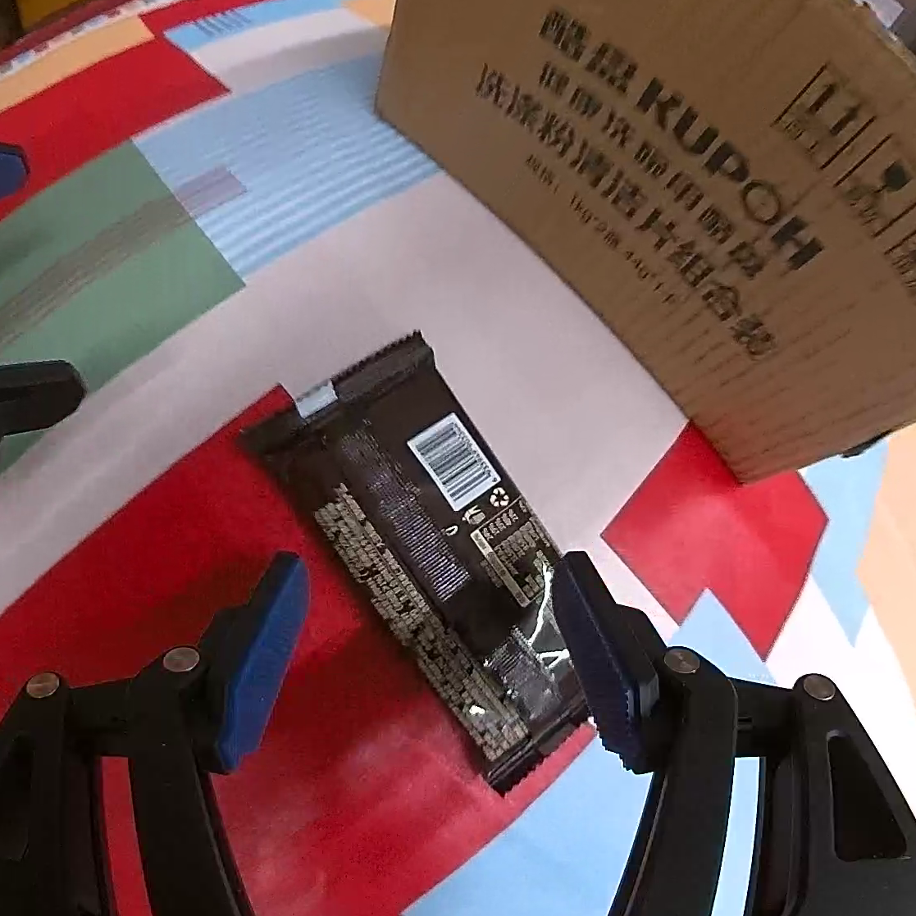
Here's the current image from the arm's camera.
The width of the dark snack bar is 51 millimeters.
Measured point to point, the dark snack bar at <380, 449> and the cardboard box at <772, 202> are 128 millimeters apart.
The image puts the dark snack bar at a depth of 137 millimeters.
